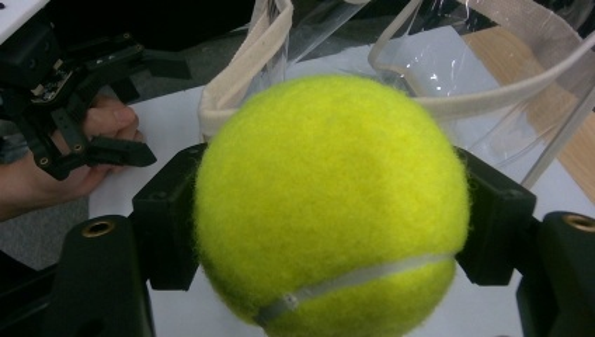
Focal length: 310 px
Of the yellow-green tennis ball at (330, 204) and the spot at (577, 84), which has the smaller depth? the yellow-green tennis ball at (330, 204)
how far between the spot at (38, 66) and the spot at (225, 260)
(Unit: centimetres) ~25.3 cm
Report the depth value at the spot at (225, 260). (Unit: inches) ~2.5 in
